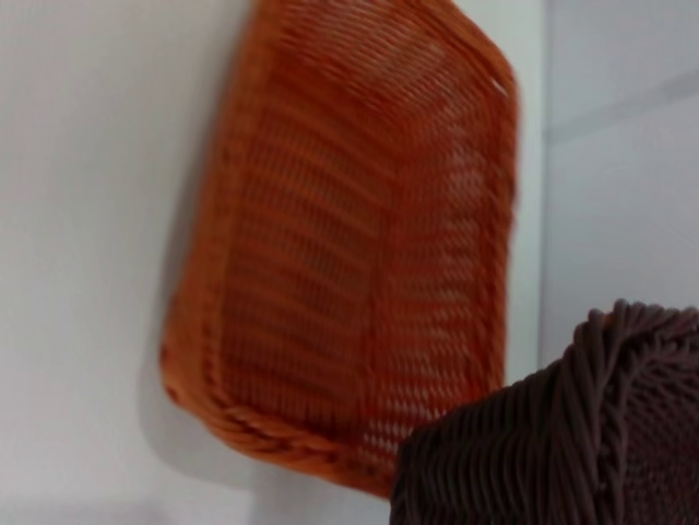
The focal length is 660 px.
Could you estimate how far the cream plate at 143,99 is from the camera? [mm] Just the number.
not in view
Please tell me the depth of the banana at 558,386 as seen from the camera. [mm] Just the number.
not in the image
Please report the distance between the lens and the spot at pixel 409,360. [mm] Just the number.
434
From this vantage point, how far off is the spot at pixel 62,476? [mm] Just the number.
309
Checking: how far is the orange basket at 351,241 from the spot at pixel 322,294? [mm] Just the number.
47
